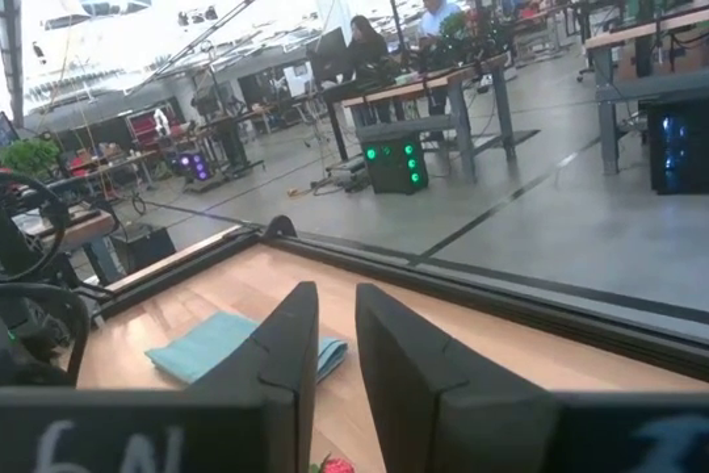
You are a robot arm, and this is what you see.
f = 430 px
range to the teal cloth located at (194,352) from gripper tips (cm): 41
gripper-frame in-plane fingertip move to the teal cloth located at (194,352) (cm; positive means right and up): [-13, -24]
